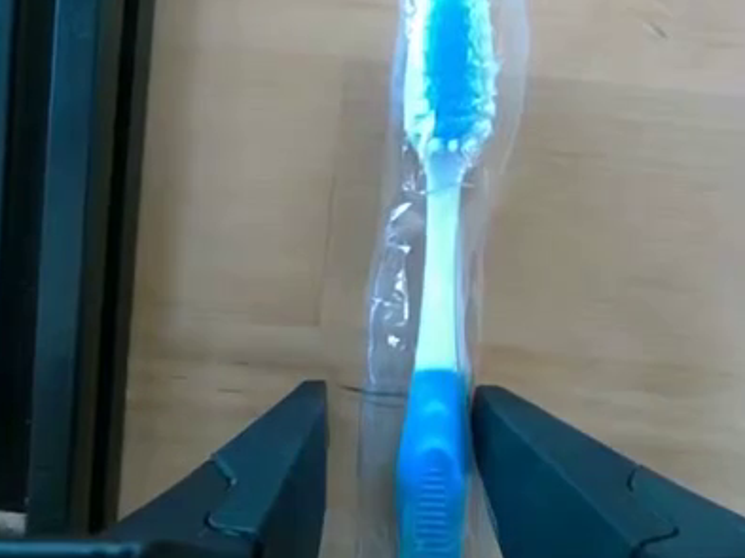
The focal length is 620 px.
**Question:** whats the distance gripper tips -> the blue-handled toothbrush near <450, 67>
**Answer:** 58 mm in a straight line.

